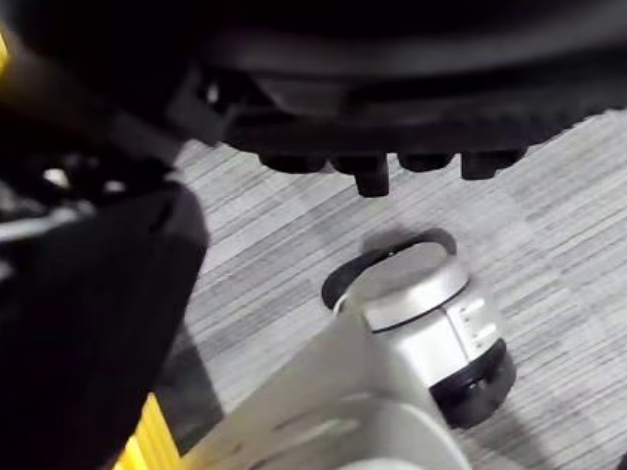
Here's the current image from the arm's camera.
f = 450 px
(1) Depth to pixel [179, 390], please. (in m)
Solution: 0.72 m
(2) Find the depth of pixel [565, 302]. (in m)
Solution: 0.57 m
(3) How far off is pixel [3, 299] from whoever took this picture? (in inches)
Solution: 3 in
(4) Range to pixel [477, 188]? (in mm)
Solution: 600 mm
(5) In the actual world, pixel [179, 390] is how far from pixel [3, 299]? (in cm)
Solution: 71 cm
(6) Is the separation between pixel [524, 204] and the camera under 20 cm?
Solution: No
